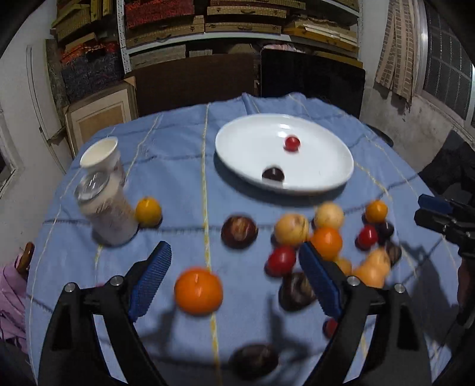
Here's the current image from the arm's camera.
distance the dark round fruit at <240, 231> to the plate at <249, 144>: 20.8 centimeters
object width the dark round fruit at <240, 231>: 4.1 centimeters
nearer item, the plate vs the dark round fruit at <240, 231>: the dark round fruit
